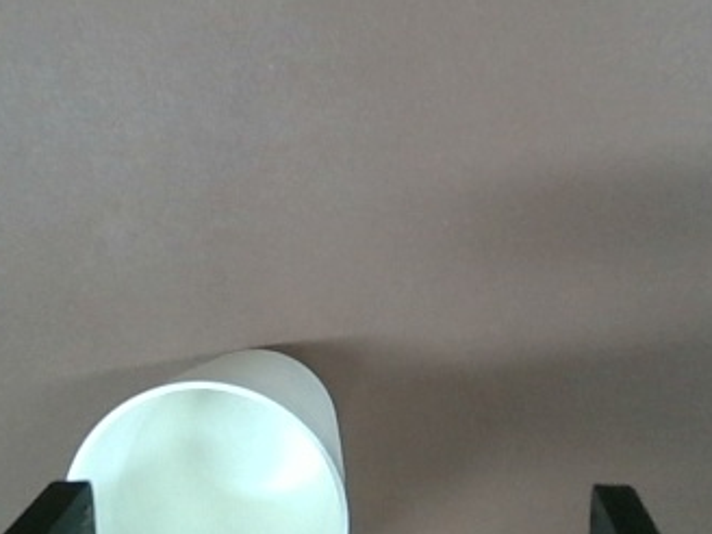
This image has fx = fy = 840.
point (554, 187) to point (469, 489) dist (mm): 114
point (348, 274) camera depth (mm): 302
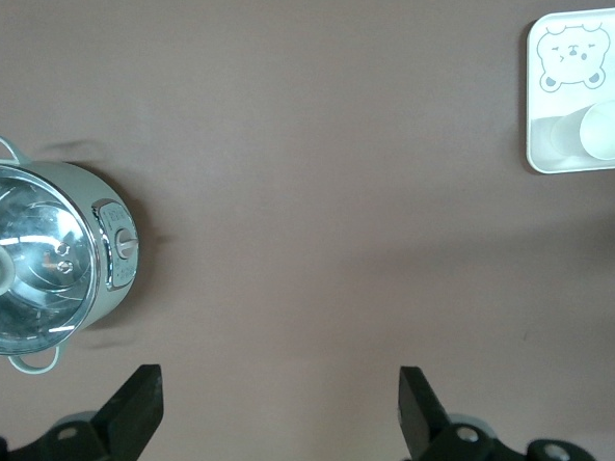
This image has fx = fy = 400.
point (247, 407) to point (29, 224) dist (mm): 431
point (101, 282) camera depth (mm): 503
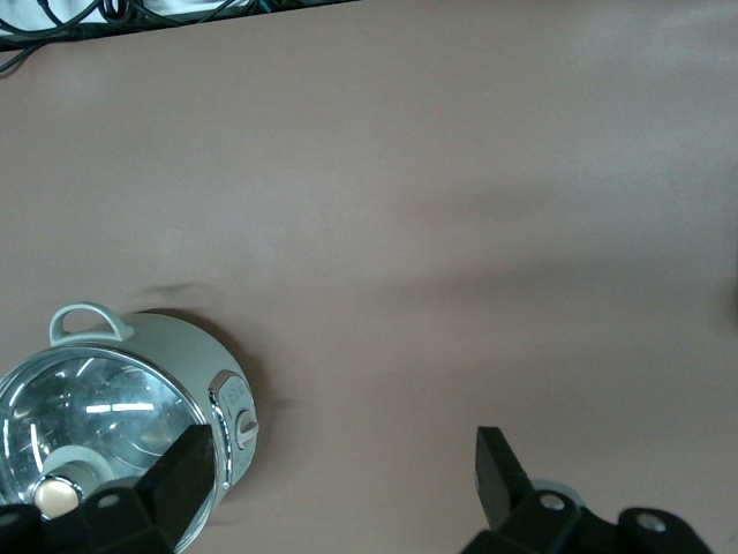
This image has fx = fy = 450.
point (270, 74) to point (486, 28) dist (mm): 245
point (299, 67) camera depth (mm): 501
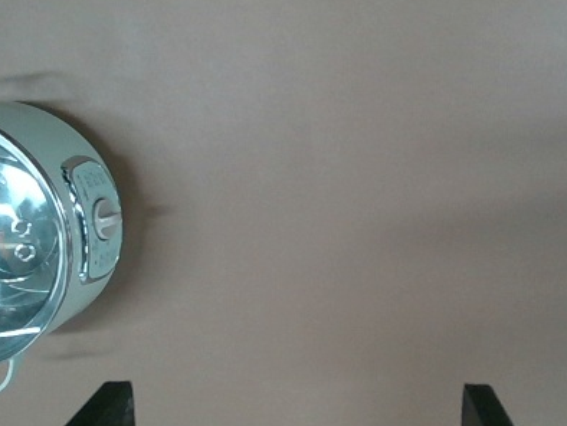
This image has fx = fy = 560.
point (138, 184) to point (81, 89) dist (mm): 118
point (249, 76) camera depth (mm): 597
